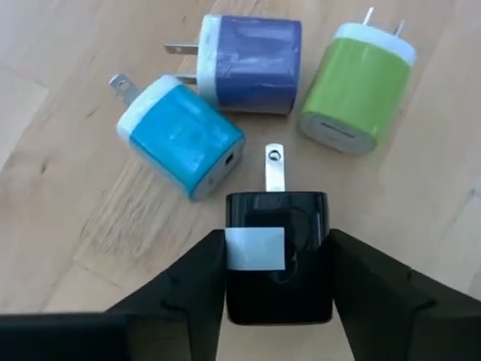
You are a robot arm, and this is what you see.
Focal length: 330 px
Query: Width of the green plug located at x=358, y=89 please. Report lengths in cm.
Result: From the image, the width of the green plug located at x=358, y=89 is estimated at 2.9 centimetres.
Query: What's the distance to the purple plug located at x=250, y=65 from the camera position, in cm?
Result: The distance between the lens and the purple plug located at x=250, y=65 is 10.4 centimetres.
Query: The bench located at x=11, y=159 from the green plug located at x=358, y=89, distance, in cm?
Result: distance from the bench located at x=11, y=159 to the green plug located at x=358, y=89 is roughly 13.9 centimetres
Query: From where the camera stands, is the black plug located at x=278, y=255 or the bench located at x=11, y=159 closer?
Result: For the black plug located at x=278, y=255 versus the bench located at x=11, y=159, closer to the camera is the black plug.
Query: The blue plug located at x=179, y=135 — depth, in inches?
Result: Measured from the camera, the blue plug located at x=179, y=135 is 4.0 inches away.
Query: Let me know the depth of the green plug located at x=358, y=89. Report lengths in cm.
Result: The green plug located at x=358, y=89 appears at a camera distance of 10.1 centimetres.
